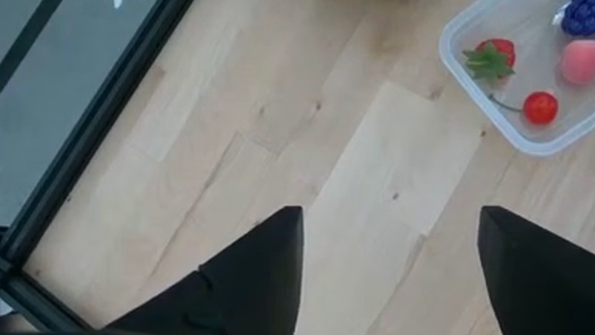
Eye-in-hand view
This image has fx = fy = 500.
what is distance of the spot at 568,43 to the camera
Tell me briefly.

It's about 37.2cm away.

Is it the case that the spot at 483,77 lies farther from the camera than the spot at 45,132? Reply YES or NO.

NO

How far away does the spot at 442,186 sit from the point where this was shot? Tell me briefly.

Roughly 38.3cm from the viewpoint.

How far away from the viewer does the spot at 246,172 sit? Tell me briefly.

Around 43.5cm.

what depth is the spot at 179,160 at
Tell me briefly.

That's 45.7cm.

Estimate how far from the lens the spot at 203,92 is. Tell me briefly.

The camera is 46.2cm from the spot at 203,92.

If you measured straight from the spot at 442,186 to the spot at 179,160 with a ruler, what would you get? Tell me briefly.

Just about 23.1cm.

